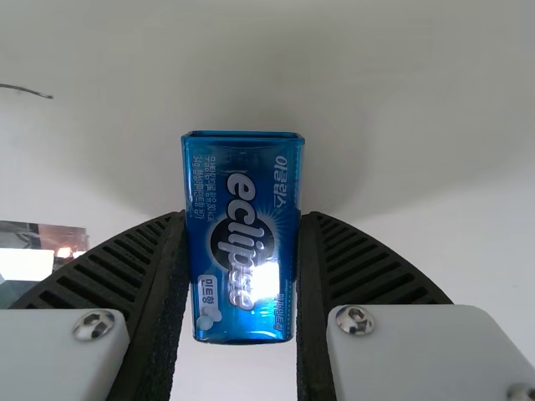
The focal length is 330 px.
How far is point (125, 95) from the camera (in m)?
0.131
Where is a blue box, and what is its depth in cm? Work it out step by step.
Location: (242, 175)
Endpoints: (187, 237), (297, 237)
Apparent span = 297 - 187 = 110 px
Real span ~ 3.6 cm
Depth = focal length * real span / apparent span = 330 * 3.6 / 110 = 10.8 cm
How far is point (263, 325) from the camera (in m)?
0.114
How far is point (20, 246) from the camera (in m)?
0.151
